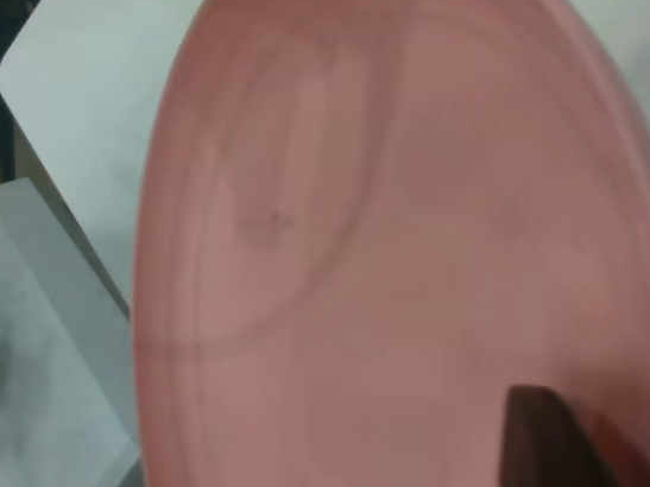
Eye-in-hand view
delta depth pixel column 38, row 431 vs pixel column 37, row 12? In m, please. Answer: 0.349
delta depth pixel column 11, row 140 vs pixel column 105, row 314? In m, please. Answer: 0.855
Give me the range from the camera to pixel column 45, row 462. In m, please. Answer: 1.023
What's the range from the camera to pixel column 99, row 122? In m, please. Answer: 0.587
